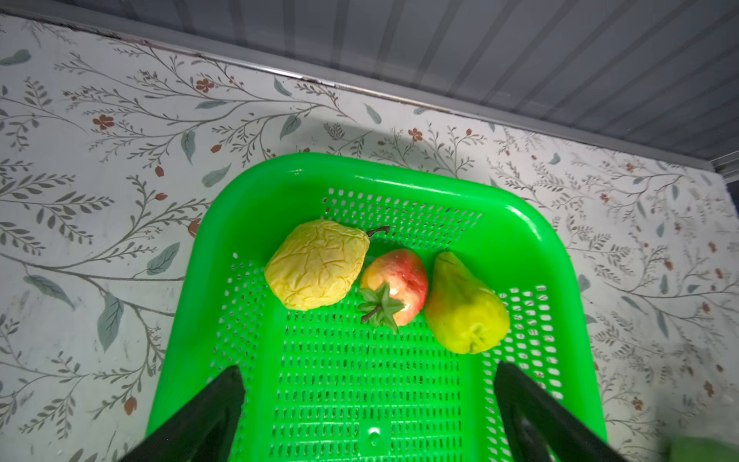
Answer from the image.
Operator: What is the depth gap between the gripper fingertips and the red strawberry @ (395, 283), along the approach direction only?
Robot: 10.9 cm.
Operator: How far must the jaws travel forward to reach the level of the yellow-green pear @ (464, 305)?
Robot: 9.9 cm.
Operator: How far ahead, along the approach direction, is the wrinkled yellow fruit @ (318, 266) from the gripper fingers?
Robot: 9.6 cm.
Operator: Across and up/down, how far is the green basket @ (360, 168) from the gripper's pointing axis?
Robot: Left by 0.4 cm, then up by 4.2 cm.
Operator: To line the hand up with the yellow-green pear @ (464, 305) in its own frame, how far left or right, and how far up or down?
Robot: Right by 7.8 cm, then down by 5.5 cm.
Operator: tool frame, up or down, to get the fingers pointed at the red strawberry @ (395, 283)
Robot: Down.
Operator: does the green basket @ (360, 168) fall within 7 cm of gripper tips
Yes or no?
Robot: No.
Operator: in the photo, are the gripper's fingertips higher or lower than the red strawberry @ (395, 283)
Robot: Lower.
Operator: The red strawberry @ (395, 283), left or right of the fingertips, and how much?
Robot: Right by 2.3 cm.
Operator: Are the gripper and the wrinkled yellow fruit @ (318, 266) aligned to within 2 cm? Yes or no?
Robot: No.
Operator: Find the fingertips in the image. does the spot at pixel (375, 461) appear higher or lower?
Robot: Lower.
